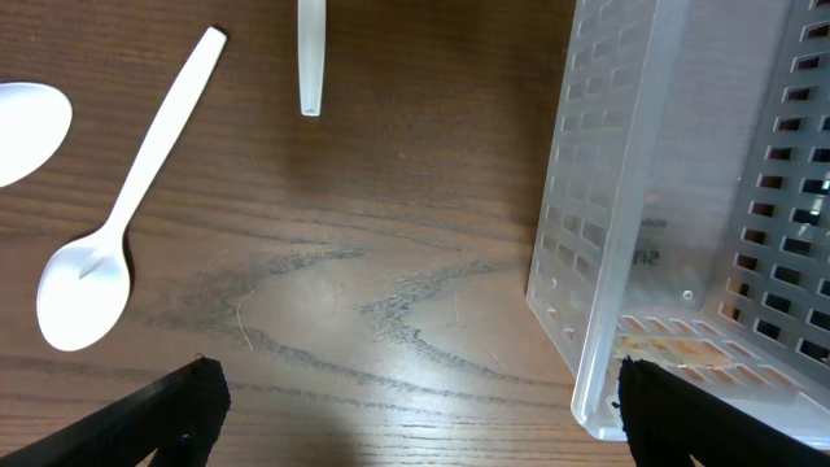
Would you need to slide right to line up with the white basket near (687, 187)? Answer: yes
Aligning with the spoon near (35, 108). Lateral correction? Vertical correction in inches? Answer: left: 6.3 in / up: 1.7 in
how far ahead of the gripper tips is the white basket near (687, 187) along its axis
[inches] Answer: 5.2 in
What is the depth gap between the gripper fingertips and the spoon near (35, 108), along the approach direction only in inches? Answer: 4.3 in
